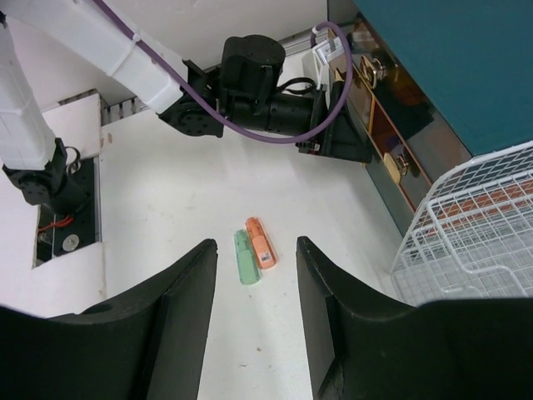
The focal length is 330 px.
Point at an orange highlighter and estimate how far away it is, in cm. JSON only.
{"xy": [261, 246], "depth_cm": 47.8}
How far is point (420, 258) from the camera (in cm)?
43.0
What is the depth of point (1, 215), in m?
0.622
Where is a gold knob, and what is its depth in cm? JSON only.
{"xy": [396, 166], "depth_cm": 37.2}
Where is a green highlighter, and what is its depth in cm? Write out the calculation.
Position in the image: (248, 272)
Opposite edges: (237, 230), (251, 284)
Size in the image = √((251 - 237)² + (284 - 230)²) = 56 px
Actual size ≈ 8.6 cm
Distance = focal length · actual size / size in the image = 330 · 8.6 / 56 = 50.7 cm
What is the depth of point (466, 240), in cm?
42.1
